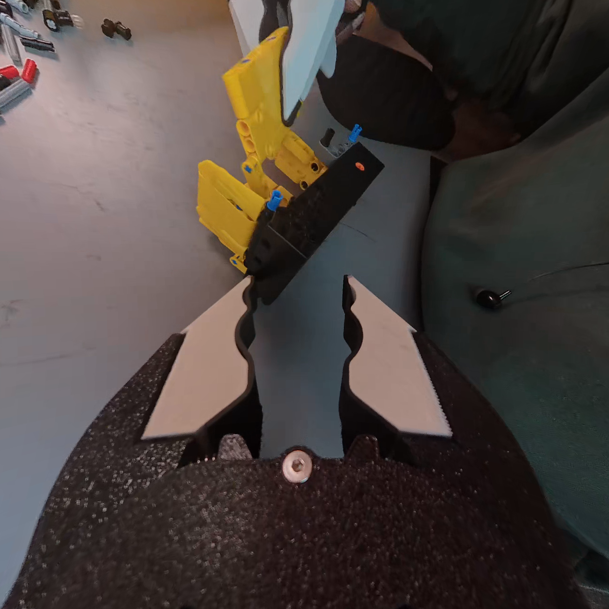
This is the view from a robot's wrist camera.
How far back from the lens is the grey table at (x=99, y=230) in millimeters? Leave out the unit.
155
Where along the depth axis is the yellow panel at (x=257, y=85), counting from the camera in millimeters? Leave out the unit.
125
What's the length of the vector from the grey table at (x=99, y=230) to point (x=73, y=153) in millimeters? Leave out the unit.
55
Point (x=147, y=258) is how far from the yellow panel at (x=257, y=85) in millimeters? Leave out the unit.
115
